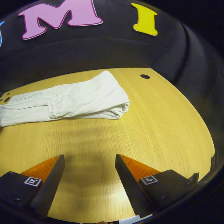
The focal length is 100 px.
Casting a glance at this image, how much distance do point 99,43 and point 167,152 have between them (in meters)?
0.575

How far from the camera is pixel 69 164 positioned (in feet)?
0.658

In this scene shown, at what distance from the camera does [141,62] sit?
1.883 ft

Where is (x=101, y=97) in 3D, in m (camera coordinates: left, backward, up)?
(0.035, -0.317, 0.053)

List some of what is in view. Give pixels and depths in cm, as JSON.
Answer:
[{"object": "white cotton trousers", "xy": [72, 101], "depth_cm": 30.0}, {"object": "black cloth wall", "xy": [75, 53], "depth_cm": 40.2}, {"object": "pale wooden table", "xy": [106, 149], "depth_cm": 24.2}]

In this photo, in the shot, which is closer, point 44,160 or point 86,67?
point 44,160

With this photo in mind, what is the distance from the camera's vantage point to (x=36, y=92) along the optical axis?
0.391 meters

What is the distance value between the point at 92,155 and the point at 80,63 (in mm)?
514

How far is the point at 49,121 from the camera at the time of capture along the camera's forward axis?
0.292 metres

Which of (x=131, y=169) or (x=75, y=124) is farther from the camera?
(x=75, y=124)

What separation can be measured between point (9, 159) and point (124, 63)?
0.778m

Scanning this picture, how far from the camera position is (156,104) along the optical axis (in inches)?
14.59

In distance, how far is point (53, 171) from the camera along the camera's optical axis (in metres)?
0.080

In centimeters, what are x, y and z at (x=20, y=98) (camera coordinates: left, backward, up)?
(48.6, -36.6, 9.4)

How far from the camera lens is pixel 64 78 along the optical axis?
0.499m

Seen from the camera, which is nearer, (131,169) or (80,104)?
(131,169)

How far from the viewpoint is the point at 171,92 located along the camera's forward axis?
43.9cm

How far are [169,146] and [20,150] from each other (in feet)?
1.527
